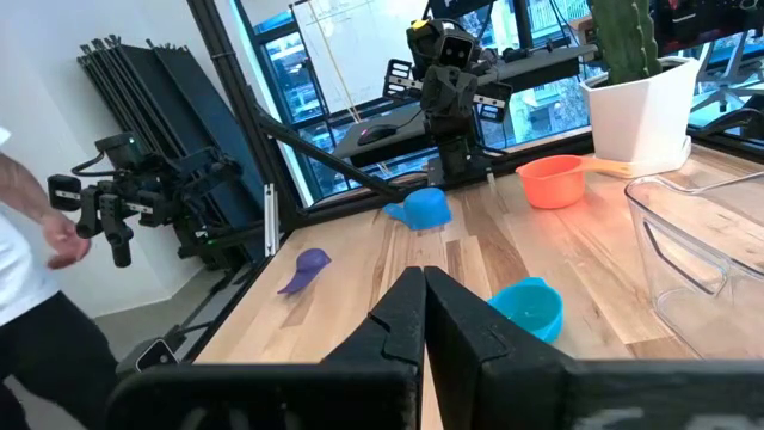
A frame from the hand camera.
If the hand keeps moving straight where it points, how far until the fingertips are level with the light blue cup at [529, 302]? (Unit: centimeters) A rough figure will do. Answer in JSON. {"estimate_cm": 20}
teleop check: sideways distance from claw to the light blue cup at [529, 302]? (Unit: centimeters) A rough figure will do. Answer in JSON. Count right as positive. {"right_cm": 11}
